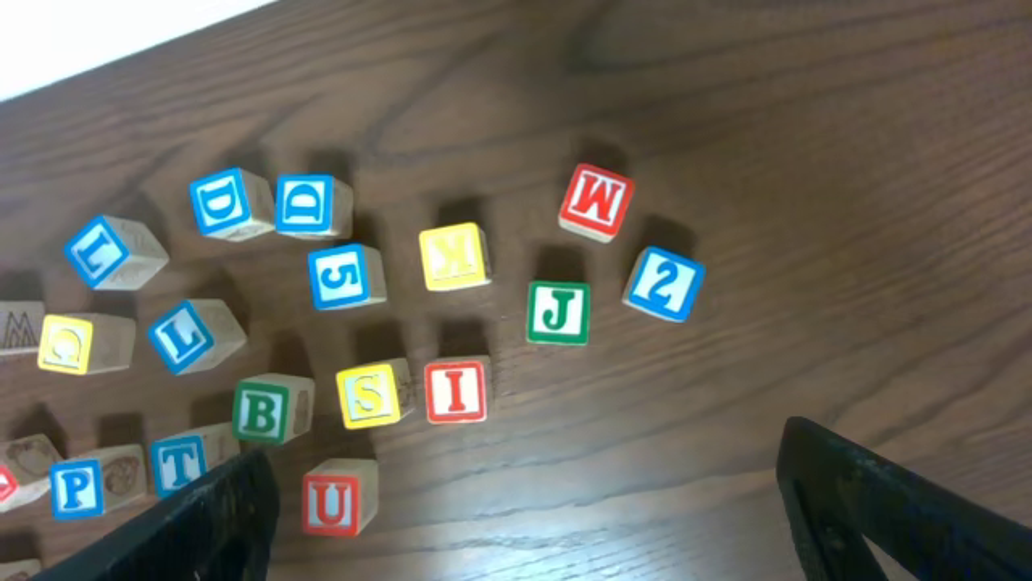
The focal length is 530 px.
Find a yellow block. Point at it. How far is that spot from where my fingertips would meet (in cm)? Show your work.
Where the fingertips would meet: at (509, 480), depth ≈ 9.5 cm
Yellow block: at (66, 341), depth ≈ 28.5 cm
Forward = object depth − fingertip depth = 28.5 − 9.5 = 19.0 cm
Right of the fingertips ≈ -24.4 cm
Down from the fingertips ≈ -0.5 cm
Total distance = √(forward² + right² + down²) = √(19.0² + (-24.4)² + (-0.5)²) = 30.9 cm
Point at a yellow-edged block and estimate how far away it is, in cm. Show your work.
Pixel: (374, 386)
Opposite edges: (341, 401), (409, 388)
Apparent span = √((409 − 341)² + (401 − 388)²) = 69 px
True span ≈ 3.5 cm
Depth = focal length × true span / apparent span = 530 × 3.5 / 69 = 26.9 cm
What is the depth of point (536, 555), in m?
0.28
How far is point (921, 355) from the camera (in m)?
0.27
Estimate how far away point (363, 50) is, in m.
0.31
